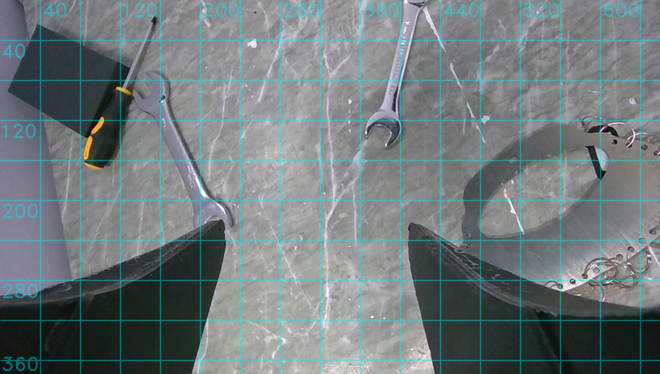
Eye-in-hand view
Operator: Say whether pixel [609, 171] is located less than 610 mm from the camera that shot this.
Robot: Yes.
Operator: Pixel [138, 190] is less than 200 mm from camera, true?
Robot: No.
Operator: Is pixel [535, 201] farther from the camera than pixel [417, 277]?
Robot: Yes.
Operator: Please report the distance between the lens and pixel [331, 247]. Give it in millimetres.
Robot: 330 mm.
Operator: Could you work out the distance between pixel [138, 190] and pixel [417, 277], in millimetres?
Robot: 379 mm.
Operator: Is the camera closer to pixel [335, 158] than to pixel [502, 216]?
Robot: No.
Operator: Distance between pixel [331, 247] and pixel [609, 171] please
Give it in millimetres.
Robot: 242 mm.
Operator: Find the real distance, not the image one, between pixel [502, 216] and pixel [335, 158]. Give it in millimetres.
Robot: 160 mm.
